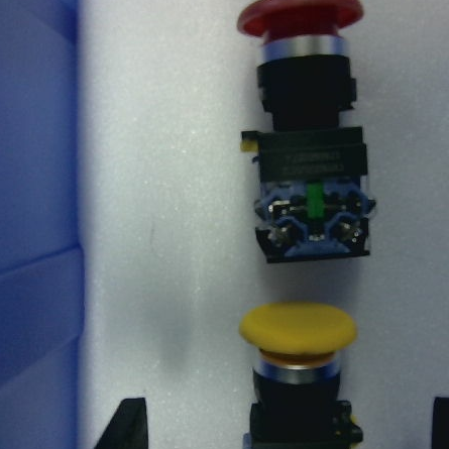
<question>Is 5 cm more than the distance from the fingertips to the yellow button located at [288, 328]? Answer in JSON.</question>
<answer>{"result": true}</answer>
